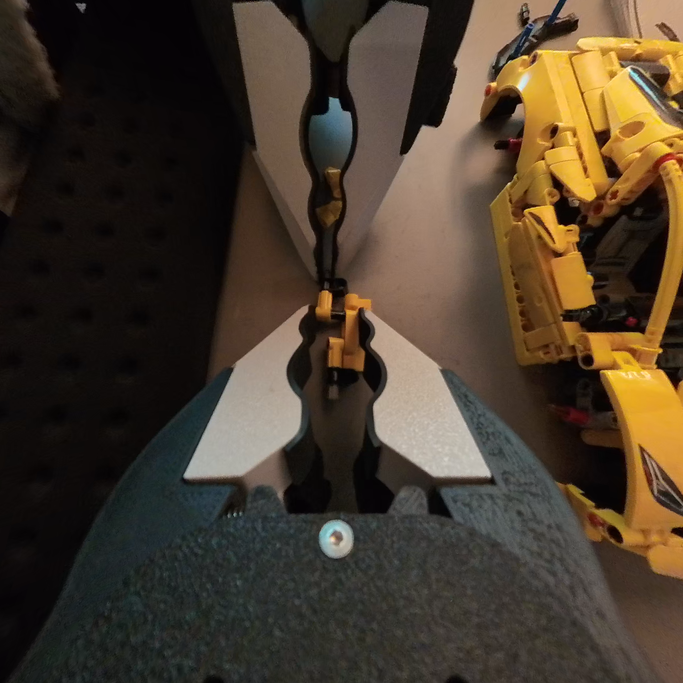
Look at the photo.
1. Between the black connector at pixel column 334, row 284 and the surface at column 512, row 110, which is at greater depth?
The surface at column 512, row 110.
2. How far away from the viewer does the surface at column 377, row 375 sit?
Around 10.0 centimetres.
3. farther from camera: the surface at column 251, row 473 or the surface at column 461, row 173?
The surface at column 461, row 173, I'd say.
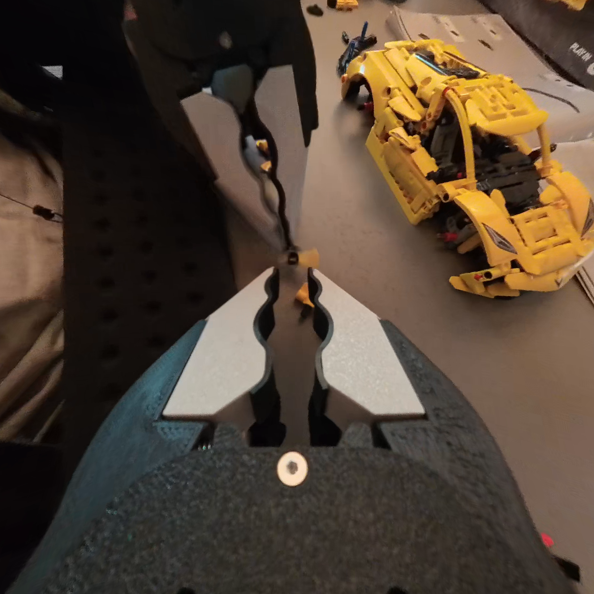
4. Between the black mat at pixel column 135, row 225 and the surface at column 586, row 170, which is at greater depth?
The surface at column 586, row 170.
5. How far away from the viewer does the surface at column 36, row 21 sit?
Around 18.2 centimetres.
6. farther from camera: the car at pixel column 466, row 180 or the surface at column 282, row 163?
The car at pixel column 466, row 180, I'd say.
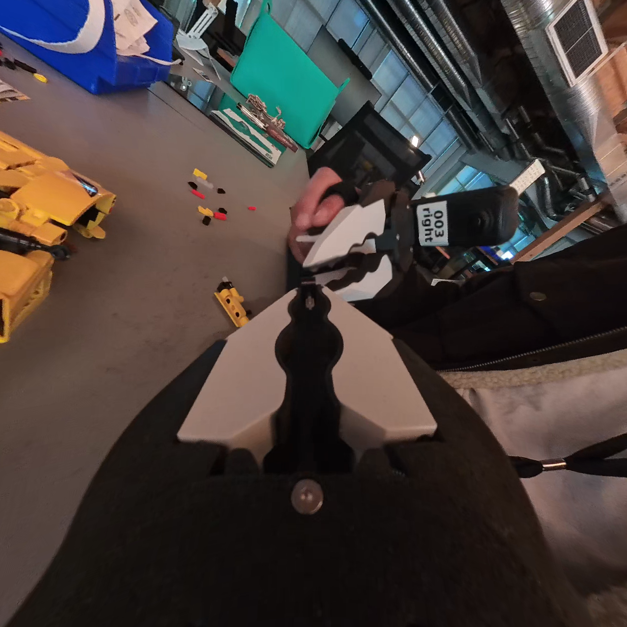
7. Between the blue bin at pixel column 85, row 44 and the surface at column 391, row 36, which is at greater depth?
The surface at column 391, row 36.
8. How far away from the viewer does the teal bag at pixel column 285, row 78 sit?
Around 106.3 centimetres.
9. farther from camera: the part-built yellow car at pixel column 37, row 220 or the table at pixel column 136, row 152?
The table, I'd say.
